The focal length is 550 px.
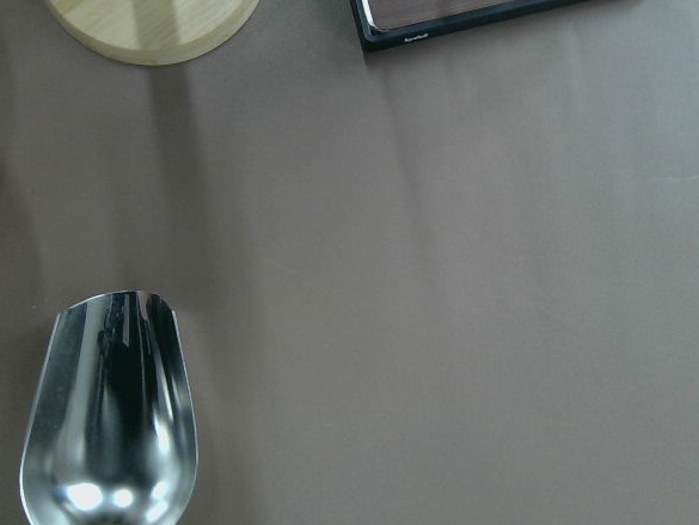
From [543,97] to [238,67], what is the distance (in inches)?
7.89

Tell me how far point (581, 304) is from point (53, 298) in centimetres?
33.6

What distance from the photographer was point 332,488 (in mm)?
349

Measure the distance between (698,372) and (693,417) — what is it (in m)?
0.030

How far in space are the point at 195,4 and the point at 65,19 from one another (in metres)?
0.081

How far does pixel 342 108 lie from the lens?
0.358 m

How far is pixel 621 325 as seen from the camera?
362mm

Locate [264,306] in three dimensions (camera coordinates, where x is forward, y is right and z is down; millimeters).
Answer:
(351, -54, 28)

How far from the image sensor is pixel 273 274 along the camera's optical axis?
35.2 cm

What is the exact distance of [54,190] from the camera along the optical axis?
0.346m

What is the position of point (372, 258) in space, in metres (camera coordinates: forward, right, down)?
(0.355, 0.015, -0.002)

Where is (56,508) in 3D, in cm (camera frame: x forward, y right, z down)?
(30.4, -16.2, 13.6)

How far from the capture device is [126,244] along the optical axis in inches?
13.68

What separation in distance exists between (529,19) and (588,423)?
0.877ft

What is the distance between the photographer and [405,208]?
14.07 inches

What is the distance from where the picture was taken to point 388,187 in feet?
1.172

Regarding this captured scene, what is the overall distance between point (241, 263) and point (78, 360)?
4.37 inches

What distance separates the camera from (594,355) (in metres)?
0.360
